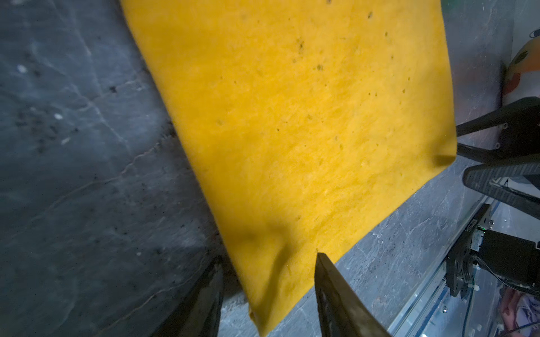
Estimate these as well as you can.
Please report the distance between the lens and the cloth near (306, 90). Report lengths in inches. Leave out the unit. 4
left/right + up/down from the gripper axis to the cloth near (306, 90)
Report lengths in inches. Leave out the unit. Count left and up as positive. [-1, +3]
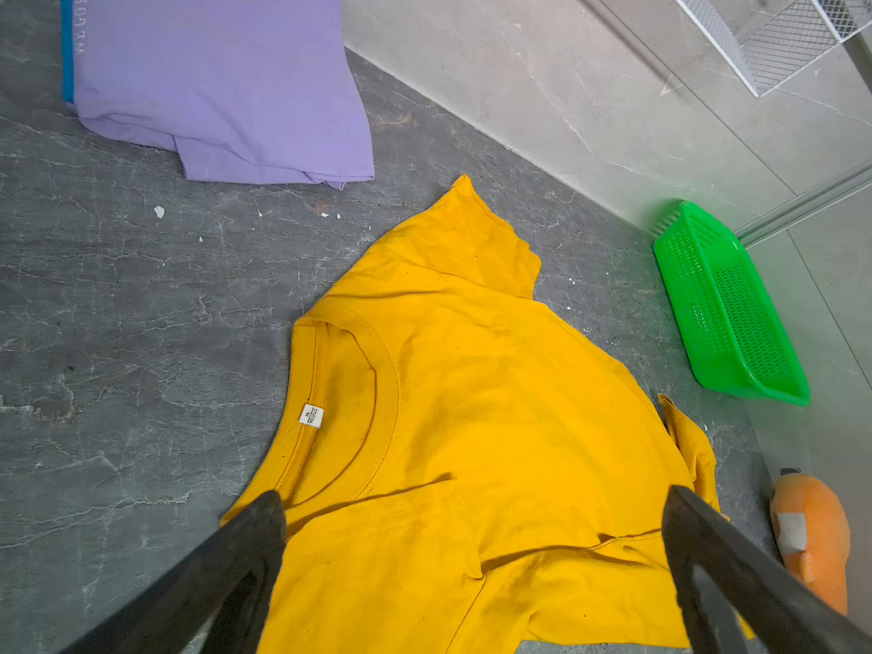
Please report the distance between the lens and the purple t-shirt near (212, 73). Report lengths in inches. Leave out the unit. 13
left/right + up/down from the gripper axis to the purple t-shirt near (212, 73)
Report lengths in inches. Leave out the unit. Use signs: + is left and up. [+9, +4]
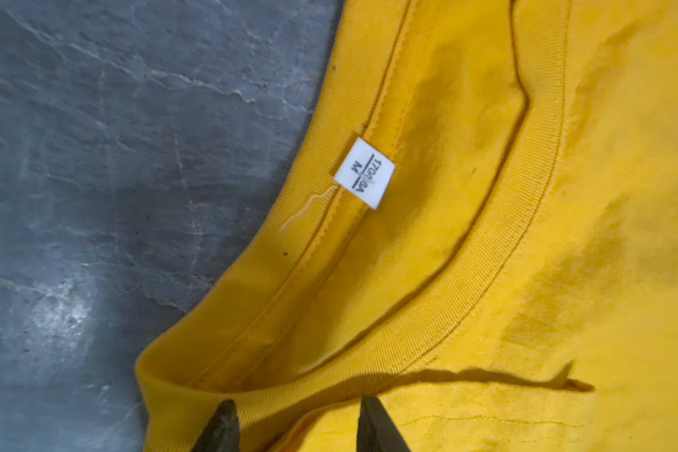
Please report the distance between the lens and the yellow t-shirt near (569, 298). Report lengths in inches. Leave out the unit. 6
